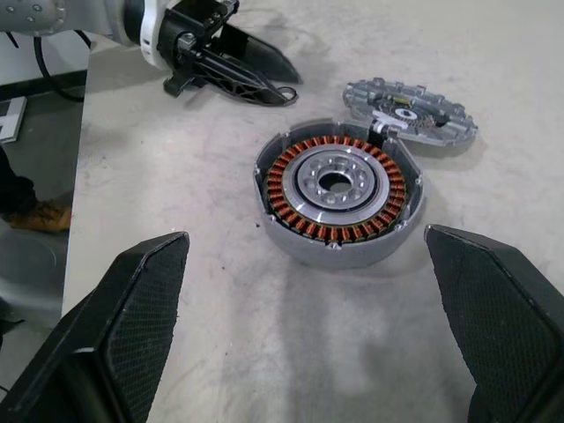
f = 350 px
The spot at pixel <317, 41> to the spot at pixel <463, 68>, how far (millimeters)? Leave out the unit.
133
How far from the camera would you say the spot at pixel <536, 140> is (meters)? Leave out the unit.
0.238
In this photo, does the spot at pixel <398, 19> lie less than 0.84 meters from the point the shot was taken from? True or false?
true
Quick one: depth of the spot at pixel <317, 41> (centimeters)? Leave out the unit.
33.1
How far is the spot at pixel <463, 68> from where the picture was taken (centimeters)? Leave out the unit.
29.3
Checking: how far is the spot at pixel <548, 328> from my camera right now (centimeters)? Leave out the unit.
5.9
